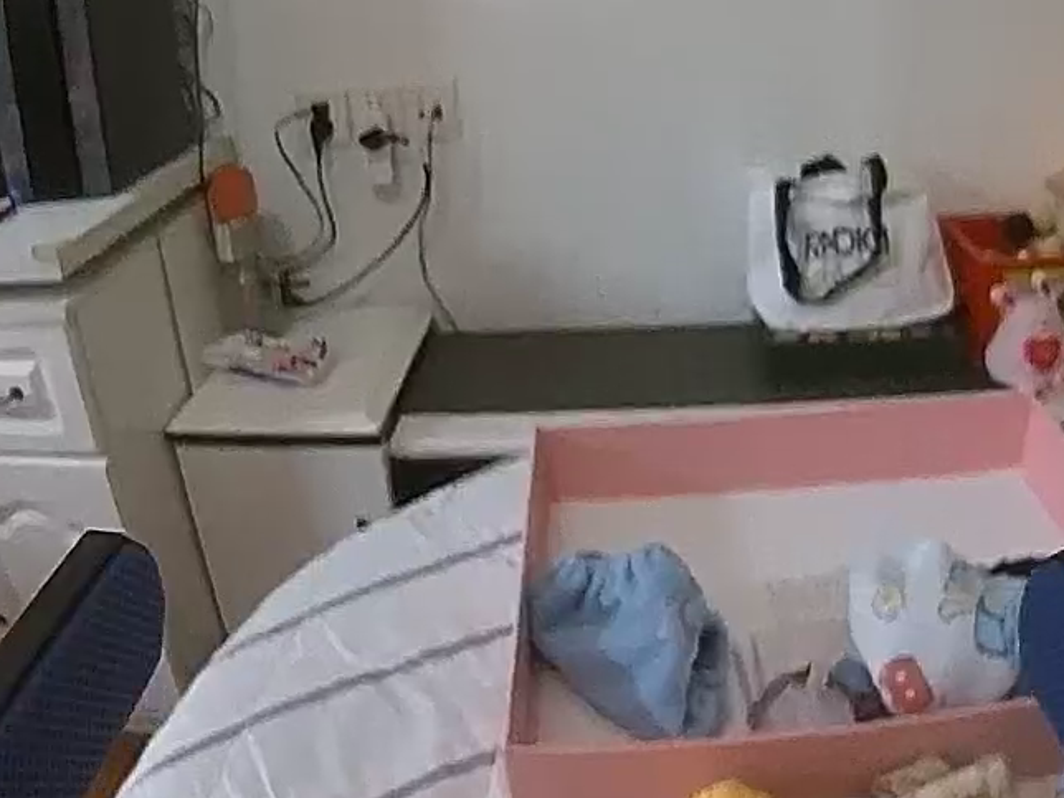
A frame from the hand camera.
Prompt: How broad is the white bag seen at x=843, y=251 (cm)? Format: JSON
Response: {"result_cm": 29.8}

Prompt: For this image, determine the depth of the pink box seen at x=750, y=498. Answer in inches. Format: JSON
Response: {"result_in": 24.4}

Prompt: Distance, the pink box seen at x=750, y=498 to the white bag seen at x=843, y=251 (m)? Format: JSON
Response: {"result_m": 1.002}

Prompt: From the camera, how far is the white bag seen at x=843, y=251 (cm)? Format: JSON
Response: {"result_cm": 157.1}

